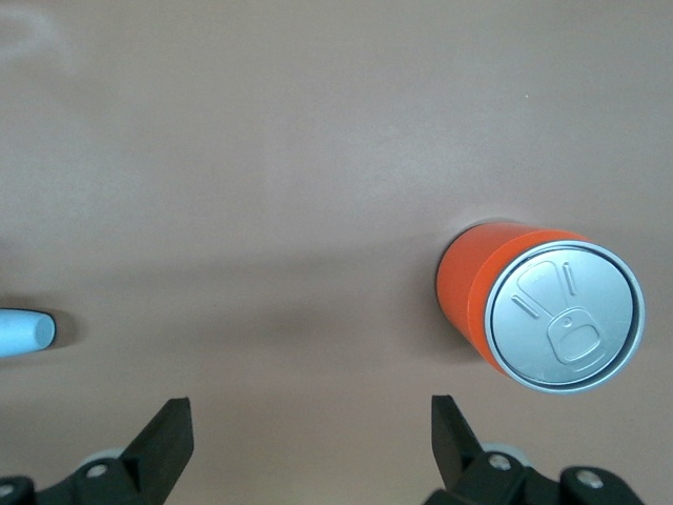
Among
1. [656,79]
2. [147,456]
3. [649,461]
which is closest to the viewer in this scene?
[147,456]

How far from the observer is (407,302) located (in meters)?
0.636

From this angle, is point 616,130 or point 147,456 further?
point 616,130

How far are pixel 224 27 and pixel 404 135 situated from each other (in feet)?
1.008

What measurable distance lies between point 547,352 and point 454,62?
1.374 feet

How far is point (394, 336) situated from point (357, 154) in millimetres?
288

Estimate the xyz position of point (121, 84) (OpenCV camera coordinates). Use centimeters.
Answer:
(-32.8, -25.5, 60.7)

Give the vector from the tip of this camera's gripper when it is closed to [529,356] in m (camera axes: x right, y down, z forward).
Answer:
(0.212, 0.048, 0.264)

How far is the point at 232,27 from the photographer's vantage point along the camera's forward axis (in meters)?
0.592

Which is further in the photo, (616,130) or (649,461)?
(649,461)

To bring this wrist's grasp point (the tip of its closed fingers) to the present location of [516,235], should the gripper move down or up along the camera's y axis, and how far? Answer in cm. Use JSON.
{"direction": "up", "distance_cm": 8.1}

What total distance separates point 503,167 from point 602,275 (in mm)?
244

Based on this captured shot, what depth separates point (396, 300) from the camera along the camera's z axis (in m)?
0.636

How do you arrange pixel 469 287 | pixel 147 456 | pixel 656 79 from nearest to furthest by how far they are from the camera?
1. pixel 147 456
2. pixel 469 287
3. pixel 656 79

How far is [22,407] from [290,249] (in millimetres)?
534

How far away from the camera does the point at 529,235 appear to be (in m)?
0.445

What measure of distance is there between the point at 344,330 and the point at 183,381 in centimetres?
27.9

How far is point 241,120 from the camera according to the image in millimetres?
609

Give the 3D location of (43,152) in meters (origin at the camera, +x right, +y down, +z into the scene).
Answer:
(-0.458, -0.158, 0.624)

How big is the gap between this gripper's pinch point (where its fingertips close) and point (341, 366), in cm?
50.4

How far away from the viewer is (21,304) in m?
0.656

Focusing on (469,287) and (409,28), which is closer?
(469,287)

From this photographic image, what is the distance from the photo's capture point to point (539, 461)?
2.174ft

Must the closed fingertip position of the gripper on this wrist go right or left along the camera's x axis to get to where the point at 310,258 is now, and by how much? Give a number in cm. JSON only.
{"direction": "left", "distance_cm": 3.3}

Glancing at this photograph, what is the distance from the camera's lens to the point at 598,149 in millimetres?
597

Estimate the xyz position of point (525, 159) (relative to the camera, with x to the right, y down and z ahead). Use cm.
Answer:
(27.7, -14.1, 60.2)

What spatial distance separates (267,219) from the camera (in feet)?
2.055
